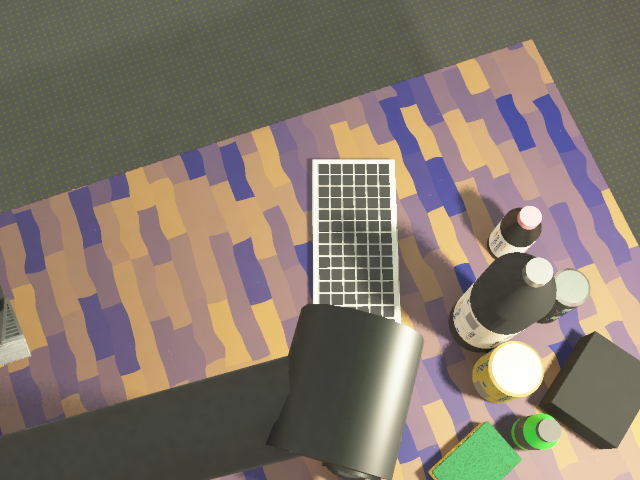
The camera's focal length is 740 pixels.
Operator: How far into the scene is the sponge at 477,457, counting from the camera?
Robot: I'd estimate 39.8 in.
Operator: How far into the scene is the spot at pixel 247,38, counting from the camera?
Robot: I'd estimate 84.7 in.
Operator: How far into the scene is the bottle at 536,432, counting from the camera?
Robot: I'd estimate 38.1 in.
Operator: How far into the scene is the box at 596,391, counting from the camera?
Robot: I'd estimate 39.9 in.
